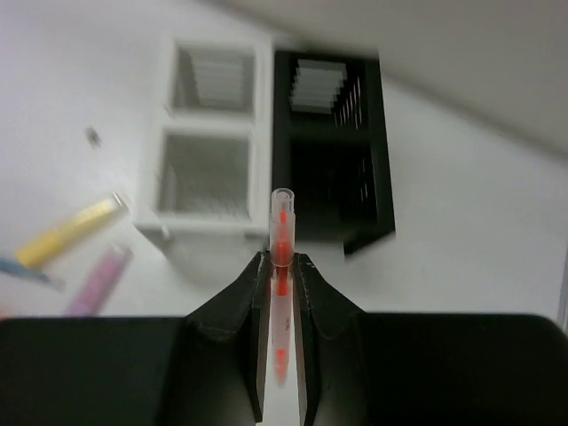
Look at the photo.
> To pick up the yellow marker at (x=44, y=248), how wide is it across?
approx. 0.023 m
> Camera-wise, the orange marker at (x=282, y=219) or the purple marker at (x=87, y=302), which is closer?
the orange marker
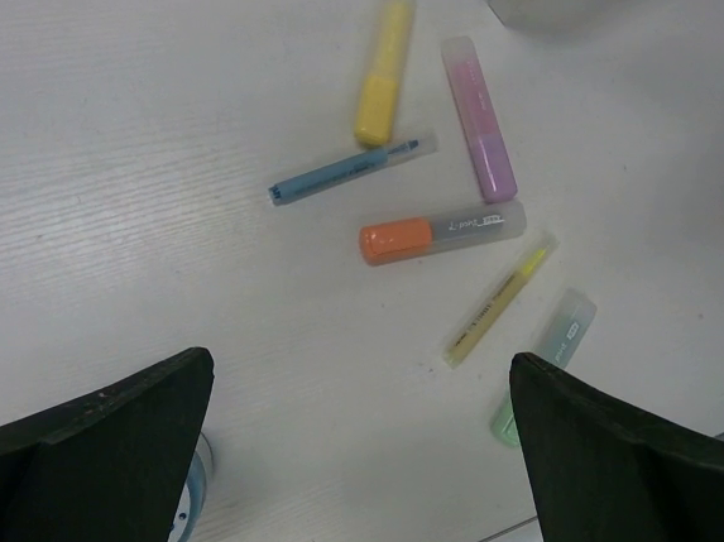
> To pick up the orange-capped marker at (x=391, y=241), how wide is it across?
approx. 0.023 m
